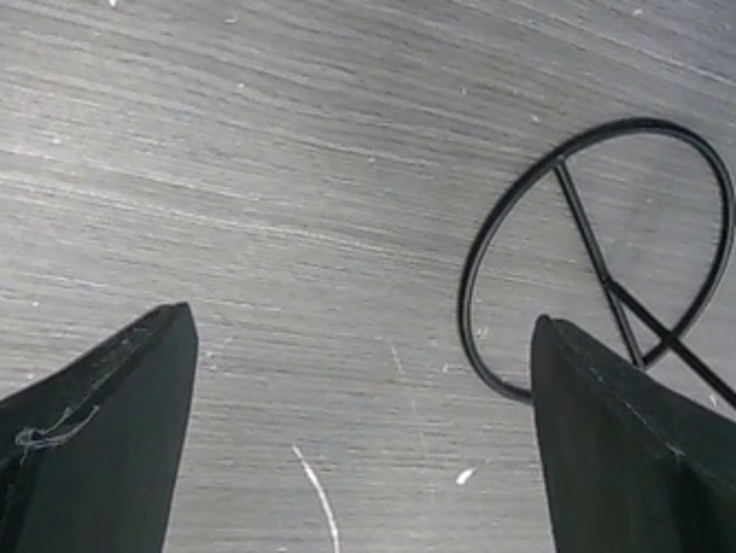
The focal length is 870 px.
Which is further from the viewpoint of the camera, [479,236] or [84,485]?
[479,236]

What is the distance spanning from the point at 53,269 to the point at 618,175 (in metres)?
0.229

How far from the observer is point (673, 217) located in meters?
0.389

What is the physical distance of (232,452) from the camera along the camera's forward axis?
1.188 ft

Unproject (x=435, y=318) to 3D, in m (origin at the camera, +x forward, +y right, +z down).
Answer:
(0.367, 0.028, 0.017)

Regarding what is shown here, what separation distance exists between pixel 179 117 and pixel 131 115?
1.6 centimetres

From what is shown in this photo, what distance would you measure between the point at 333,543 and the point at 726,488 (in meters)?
0.356

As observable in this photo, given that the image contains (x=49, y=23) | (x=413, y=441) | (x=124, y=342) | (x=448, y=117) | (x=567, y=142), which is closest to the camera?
(x=124, y=342)

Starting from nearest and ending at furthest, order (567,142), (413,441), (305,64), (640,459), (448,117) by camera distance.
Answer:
(640,459)
(305,64)
(448,117)
(567,142)
(413,441)

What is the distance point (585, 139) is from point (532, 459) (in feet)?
0.565

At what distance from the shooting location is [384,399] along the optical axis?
0.379m

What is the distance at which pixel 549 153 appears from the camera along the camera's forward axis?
1.133 feet

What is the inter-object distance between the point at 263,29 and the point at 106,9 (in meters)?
0.049

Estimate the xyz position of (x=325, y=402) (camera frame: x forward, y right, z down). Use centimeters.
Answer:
(36.7, -1.8, 5.2)

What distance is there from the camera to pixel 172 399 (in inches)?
5.40

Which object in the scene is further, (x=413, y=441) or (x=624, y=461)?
(x=413, y=441)

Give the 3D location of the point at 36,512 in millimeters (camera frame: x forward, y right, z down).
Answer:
(82, -31, 22)

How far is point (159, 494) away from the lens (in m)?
0.131

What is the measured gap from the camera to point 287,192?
311mm

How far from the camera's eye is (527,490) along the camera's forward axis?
0.448 meters

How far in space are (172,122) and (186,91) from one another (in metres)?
0.011

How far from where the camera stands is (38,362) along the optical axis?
308 mm

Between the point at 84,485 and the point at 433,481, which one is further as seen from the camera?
the point at 433,481
